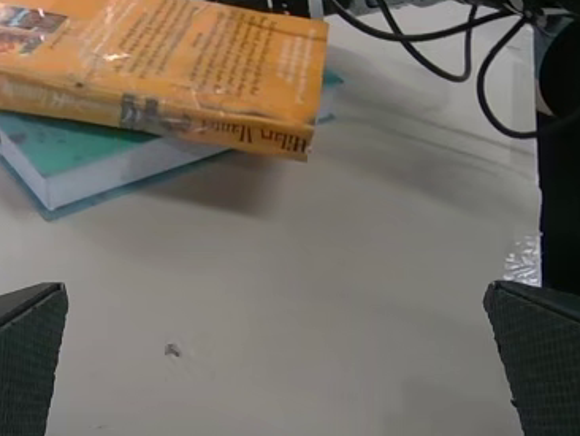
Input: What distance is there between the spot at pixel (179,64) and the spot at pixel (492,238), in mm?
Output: About 221 millimetres
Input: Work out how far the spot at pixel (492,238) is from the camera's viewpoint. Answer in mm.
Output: About 405 millimetres
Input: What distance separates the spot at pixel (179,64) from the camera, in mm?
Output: About 386 millimetres
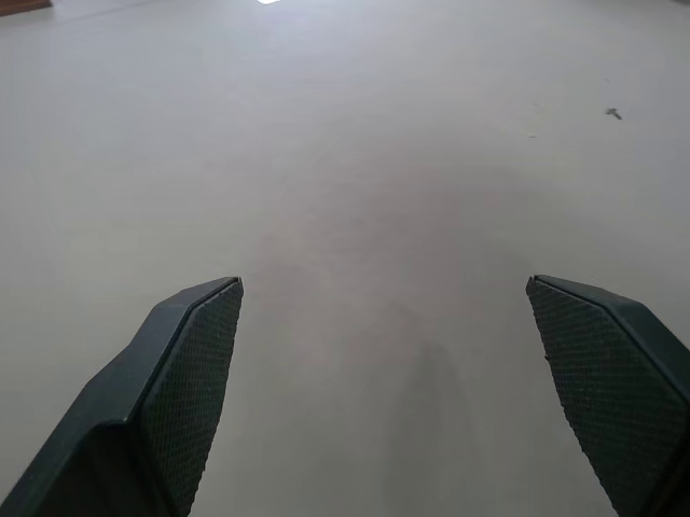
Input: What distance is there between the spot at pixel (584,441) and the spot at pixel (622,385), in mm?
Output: About 17 millimetres
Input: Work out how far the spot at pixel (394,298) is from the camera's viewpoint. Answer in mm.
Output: About 132 millimetres
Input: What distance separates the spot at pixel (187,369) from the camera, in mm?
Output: About 68 millimetres
